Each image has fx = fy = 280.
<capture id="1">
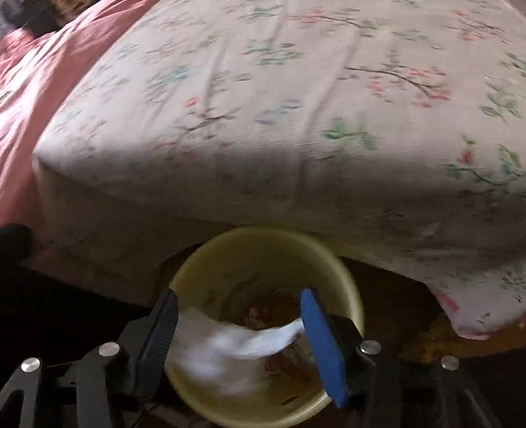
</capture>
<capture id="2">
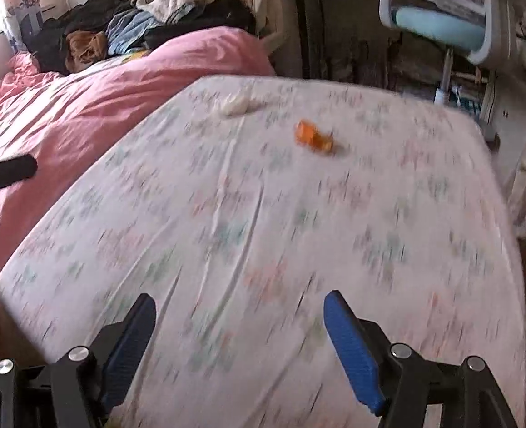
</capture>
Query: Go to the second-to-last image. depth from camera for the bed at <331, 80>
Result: about 5.0 in
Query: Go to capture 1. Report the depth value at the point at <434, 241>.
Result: about 5.6 in
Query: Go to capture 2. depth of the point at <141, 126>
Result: about 14.8 in
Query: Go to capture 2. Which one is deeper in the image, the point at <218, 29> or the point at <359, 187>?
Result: the point at <218, 29>
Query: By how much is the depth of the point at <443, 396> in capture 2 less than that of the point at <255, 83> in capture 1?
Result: 3.4 in
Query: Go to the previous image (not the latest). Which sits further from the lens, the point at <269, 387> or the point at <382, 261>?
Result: the point at <269, 387>
